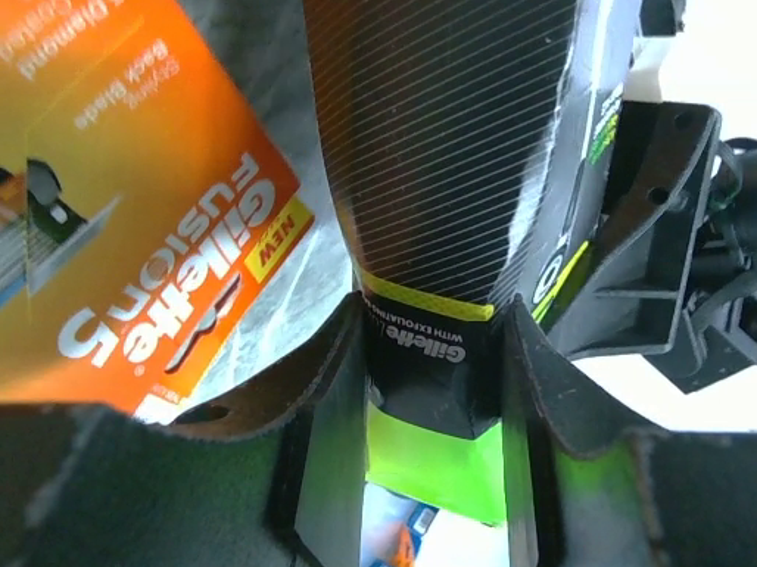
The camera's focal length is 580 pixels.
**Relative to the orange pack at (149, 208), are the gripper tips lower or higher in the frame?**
lower

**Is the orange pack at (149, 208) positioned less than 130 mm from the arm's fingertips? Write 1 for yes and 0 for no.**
1

